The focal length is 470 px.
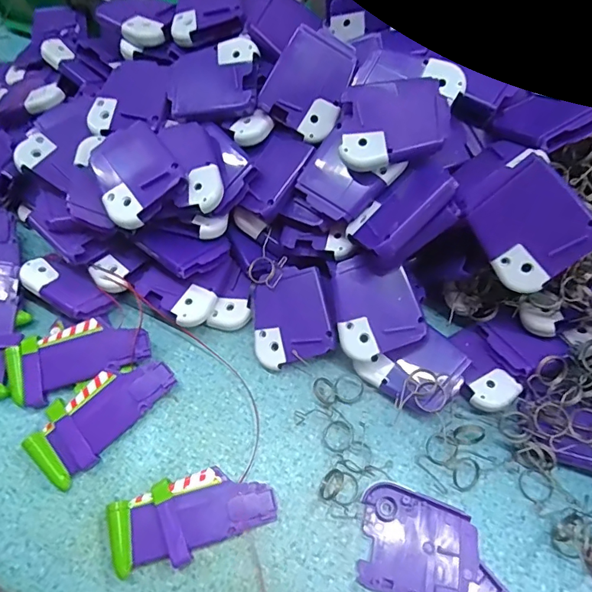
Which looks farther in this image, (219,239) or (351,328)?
(219,239)

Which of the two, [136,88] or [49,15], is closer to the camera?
[136,88]

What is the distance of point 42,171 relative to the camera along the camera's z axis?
30.6cm

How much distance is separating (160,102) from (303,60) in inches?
3.93

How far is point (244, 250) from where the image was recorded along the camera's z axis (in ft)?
1.07

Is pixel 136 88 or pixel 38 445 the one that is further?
pixel 136 88

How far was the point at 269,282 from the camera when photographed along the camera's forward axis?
307 millimetres

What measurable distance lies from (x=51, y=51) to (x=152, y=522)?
35.9cm

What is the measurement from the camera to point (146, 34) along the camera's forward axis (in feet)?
1.12

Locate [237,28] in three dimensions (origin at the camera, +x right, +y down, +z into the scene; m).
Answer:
(-0.040, -0.185, 0.324)

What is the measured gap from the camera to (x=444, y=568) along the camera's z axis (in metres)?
0.25

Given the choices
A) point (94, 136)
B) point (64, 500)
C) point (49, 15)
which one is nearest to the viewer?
point (64, 500)

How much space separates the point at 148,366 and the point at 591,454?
26.3 centimetres

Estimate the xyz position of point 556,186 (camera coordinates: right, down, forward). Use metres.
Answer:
(0.131, -0.055, 0.236)

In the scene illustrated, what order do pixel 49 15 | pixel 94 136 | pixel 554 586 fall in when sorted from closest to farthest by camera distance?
pixel 554 586
pixel 94 136
pixel 49 15

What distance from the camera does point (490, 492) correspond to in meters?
0.27

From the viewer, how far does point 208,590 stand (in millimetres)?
249

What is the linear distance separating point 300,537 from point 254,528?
0.085 ft

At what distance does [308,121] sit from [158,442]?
0.22m

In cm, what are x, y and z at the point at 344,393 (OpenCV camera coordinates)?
(3.1, 6.2, 29.9)

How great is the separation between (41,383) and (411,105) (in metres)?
0.28

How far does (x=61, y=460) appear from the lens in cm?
27.6

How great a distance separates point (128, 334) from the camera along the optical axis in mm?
303
